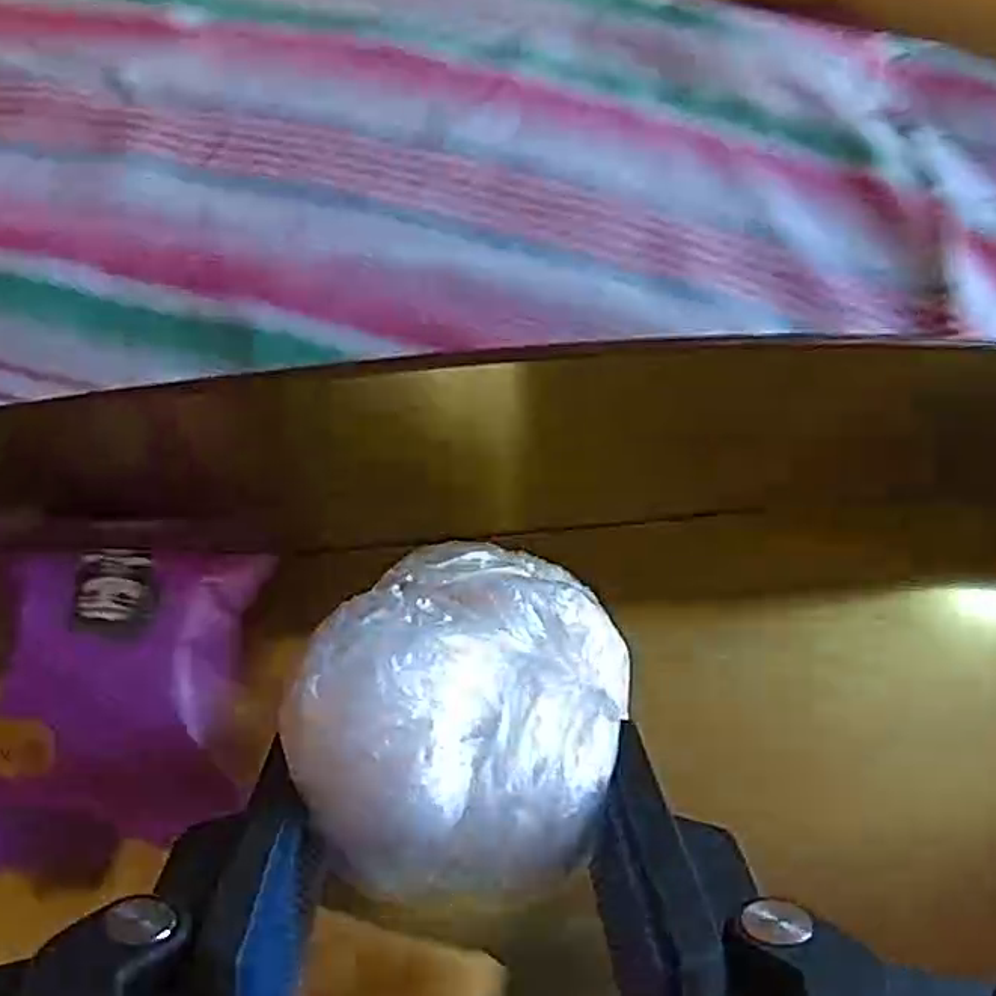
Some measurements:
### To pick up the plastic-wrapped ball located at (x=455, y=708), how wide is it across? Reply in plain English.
Best guess: 3.9 cm.

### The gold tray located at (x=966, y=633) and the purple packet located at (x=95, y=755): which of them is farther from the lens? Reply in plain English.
The gold tray sits farther back.

